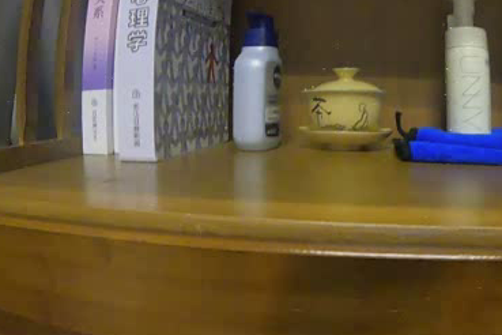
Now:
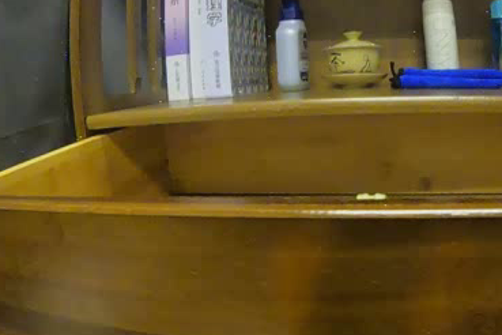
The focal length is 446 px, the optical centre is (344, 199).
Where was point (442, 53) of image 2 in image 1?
[470, 106]
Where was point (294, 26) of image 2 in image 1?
[262, 55]
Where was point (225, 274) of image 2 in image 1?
moved
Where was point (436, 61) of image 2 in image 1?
[460, 117]
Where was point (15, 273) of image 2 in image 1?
moved
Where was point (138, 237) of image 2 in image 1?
moved
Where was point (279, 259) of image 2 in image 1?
moved
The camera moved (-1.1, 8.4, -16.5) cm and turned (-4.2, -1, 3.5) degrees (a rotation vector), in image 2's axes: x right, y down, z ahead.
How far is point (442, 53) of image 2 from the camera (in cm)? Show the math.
Same point in image 1: (470, 106)
Lens distortion: too large to triangulate
Depth by eye ≈ 55.2 cm
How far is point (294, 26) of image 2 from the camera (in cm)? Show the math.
Same point in image 1: (262, 55)
Lens distortion: too large to triangulate
Depth by eye ≈ 51.1 cm
